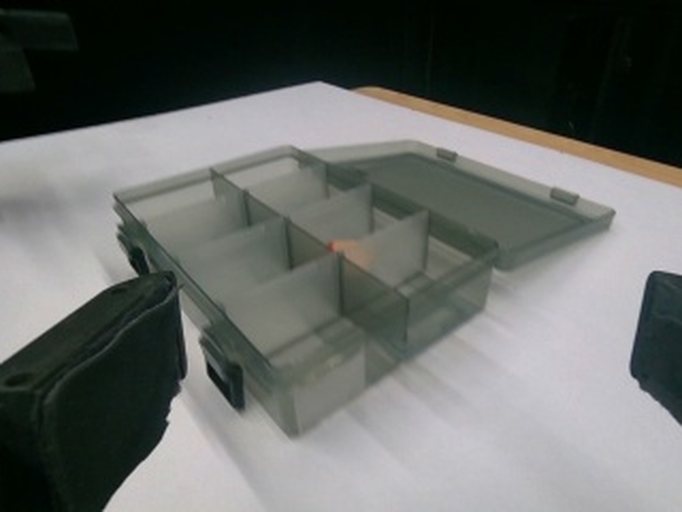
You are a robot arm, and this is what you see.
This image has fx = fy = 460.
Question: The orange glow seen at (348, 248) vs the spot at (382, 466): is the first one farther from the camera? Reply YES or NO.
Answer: YES

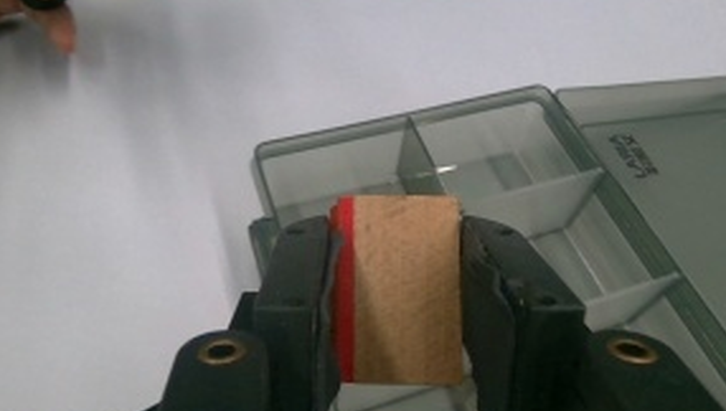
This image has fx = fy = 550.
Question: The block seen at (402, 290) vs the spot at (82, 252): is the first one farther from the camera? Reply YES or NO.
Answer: NO

